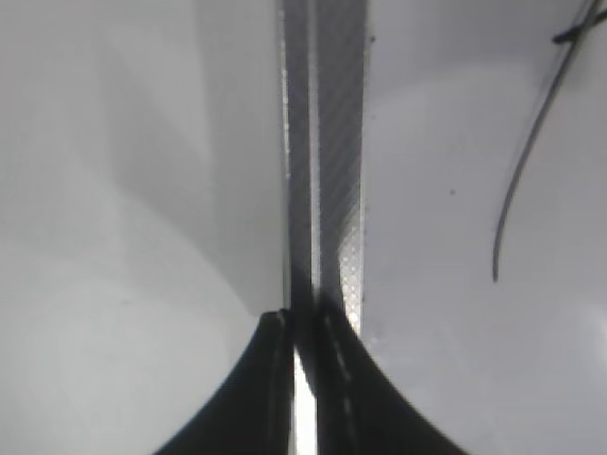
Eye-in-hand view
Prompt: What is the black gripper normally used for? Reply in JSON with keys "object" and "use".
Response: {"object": "gripper", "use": "grasping and holding things"}

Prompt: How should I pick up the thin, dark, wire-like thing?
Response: Pinch it gently along its length so it doesn't bend or slip.

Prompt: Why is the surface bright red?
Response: It isn't red; it's pale grey.

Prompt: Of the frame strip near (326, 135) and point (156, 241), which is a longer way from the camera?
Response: point (156, 241)

